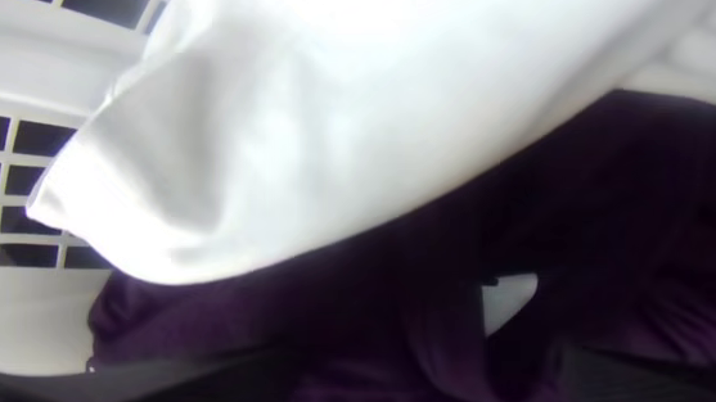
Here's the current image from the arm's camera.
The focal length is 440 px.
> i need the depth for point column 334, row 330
0.118 m.
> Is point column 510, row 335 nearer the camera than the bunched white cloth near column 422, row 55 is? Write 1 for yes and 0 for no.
0
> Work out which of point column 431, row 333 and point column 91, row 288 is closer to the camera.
Point column 431, row 333.
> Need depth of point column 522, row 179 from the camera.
0.108 m.
